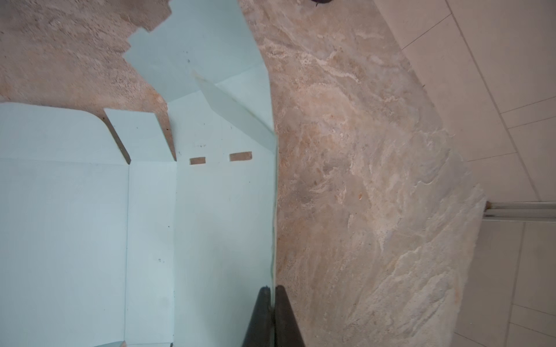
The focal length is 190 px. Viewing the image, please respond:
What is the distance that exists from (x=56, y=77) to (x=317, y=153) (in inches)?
10.94

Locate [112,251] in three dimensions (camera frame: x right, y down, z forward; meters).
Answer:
(-0.129, 0.050, 0.162)

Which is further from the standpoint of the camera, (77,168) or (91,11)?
(91,11)

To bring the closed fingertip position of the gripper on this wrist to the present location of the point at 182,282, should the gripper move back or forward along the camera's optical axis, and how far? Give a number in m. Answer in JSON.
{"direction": "forward", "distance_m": 0.072}

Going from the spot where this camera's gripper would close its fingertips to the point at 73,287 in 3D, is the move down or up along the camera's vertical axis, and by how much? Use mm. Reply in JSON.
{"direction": "down", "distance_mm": 22}

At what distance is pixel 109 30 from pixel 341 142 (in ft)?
0.978

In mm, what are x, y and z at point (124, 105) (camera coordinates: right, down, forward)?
(-136, -73, 185)

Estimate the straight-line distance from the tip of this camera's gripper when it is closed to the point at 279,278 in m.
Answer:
0.153

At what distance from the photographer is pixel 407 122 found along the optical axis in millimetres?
381

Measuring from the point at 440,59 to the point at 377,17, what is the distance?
6.07 inches

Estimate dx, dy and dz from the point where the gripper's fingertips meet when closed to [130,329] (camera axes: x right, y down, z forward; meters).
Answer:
(-0.113, 0.060, 0.067)

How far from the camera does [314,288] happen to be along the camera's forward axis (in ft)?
0.840

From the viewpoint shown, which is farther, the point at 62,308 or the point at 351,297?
the point at 351,297

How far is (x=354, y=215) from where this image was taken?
0.298 meters

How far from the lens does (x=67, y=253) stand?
0.151 m

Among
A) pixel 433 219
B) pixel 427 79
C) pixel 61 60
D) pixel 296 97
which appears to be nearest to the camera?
pixel 61 60

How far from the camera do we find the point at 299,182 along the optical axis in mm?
261

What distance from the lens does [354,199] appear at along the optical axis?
0.301 metres

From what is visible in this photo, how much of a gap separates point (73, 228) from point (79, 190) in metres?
0.029

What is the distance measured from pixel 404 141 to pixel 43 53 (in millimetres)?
495

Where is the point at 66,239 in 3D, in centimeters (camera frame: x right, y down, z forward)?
(-15.7, 3.8, 15.2)

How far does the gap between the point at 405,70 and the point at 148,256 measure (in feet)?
1.711

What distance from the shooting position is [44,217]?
14.8cm

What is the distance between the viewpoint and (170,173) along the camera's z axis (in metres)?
0.182

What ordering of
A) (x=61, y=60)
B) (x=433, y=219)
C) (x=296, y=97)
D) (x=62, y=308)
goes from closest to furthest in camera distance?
(x=62, y=308) < (x=61, y=60) < (x=296, y=97) < (x=433, y=219)

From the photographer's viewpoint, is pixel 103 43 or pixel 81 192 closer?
pixel 81 192

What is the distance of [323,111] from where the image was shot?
0.952ft
